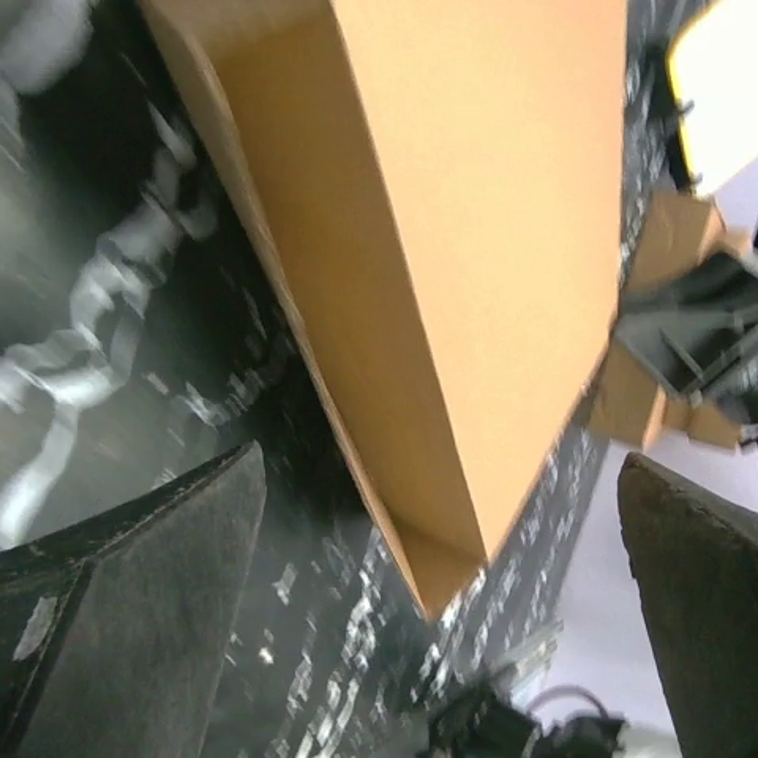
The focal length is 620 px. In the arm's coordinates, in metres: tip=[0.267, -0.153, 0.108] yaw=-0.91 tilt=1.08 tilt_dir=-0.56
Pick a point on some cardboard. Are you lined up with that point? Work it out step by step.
Cardboard: at (416, 153)
Spot straight below the gripper: (176, 362)
Error right in the picture ~ 0.037 m
Error up in the picture ~ 0.061 m
Picture right, in the arm's axes = (cos(yaw), sin(yaw)) = (cos(-0.91), sin(-0.91)) = (0.614, -0.790)
Picture up, in the arm's axes = (-sin(yaw), cos(yaw)) = (0.790, 0.614)
Move = error right * picture right + error up * picture up = 0.037 * (0.614, -0.790) + 0.061 * (0.790, 0.614) = (0.071, 0.008) m
Goal = tip + move = (0.267, -0.153) + (0.071, 0.008) = (0.338, -0.145) m
Distance to move = sqrt(0.071**2 + 0.008**2) = 0.071 m
Lined up (within 0.02 m)? 0.071 >= 0.02, so no
